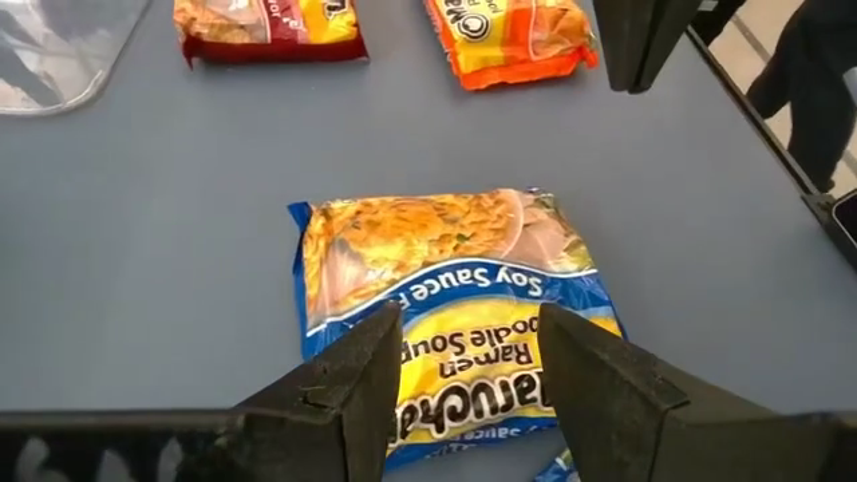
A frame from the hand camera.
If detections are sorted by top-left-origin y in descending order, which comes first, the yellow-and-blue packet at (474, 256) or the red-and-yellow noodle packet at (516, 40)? the yellow-and-blue packet
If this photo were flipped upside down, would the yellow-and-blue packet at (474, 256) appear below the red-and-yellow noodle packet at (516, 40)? no
